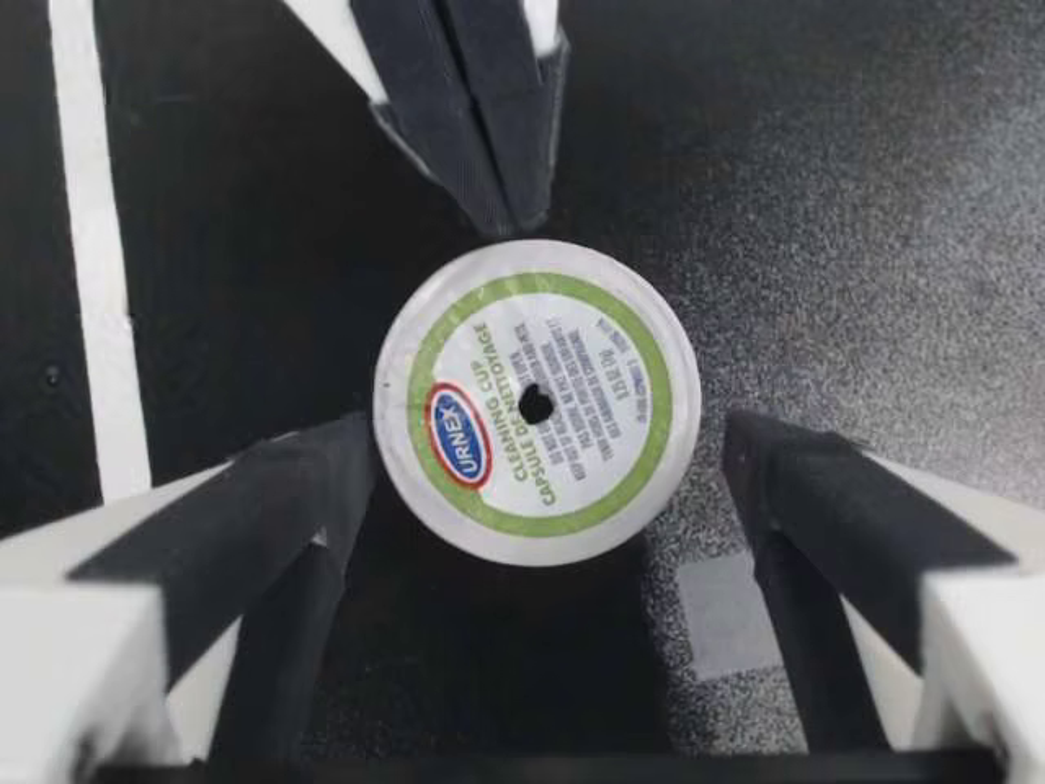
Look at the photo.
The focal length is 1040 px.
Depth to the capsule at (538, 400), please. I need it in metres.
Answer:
0.158 m
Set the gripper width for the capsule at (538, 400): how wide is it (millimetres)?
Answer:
49 mm
